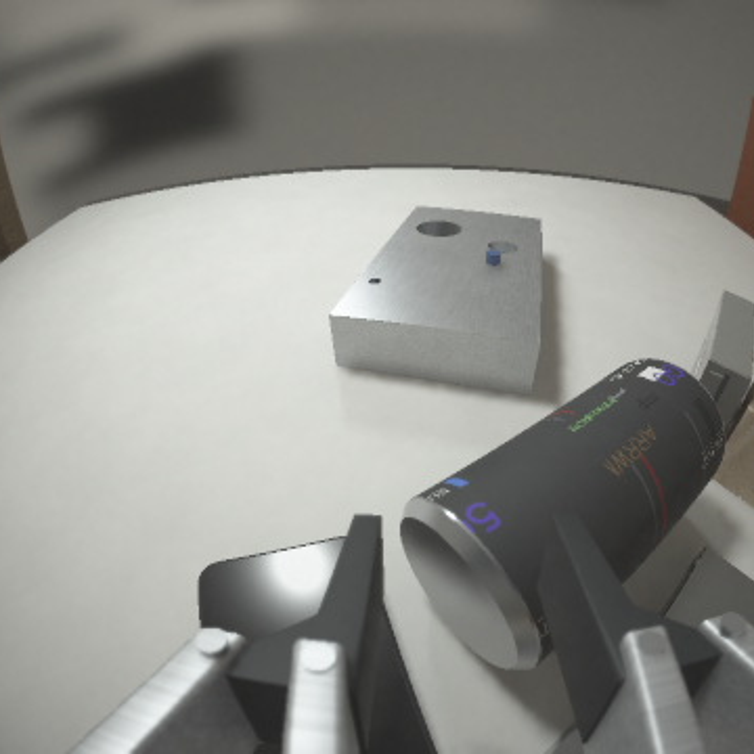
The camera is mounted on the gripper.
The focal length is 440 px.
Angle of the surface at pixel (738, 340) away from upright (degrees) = 90
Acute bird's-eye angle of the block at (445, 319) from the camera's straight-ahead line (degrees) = 21
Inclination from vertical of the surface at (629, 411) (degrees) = 85
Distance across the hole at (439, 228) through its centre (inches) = 1.4
